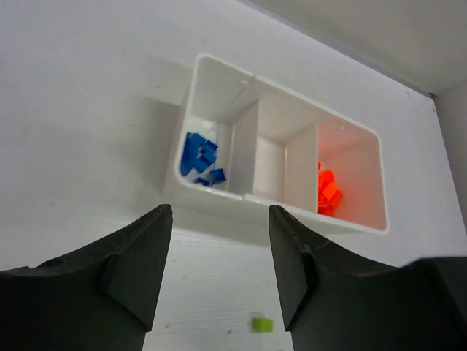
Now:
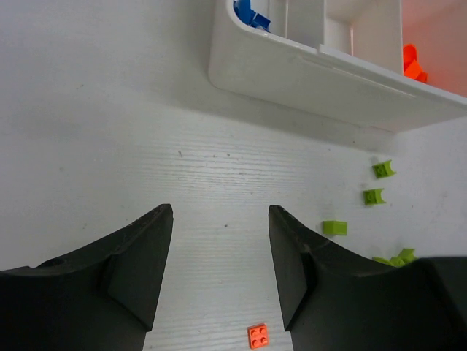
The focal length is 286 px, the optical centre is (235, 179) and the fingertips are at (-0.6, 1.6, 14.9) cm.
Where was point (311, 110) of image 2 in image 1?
[247, 220]
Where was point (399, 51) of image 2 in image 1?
[314, 186]
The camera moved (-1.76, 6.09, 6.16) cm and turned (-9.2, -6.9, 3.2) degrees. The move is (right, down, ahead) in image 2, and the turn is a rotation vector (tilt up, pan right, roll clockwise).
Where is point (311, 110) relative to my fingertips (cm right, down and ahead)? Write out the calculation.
Same point in image 1: (247, 220)
Lens distortion: small
With the camera's turn undone = (247, 220) rotated by (9.2, 6.9, -3.2) degrees = (283, 172)
Shift in y = 172 − 110 = 62 px
Pixels from centre = 172 − 179 = -7 px
Depth = (focal length × move down − pixels from centre × move ahead) ÷ shift = (286 × 6.09 − (-7) × 6.16) ÷ 62 = (1741.74 − (-43.12)) ÷ 62 = 1784.86 ÷ 62 = 28.8 cm
Right of the camera = (x − centre x) × depth ÷ focal length = (311 − 235) × 28.8 ÷ 286 = 7.7 cm
Down from the camera = (y − centre y) × depth ÷ focal length = (110 − 179) × 28.8 ÷ 286 = -6.9 cm
Offset = (right, down, depth) − fingertips = (7.7, -6.9, 28.8) − (-0.6, 1.6, 14.9) = (8.3, -8.5, 13.9) cm
Is that point where the fingertips would close? no
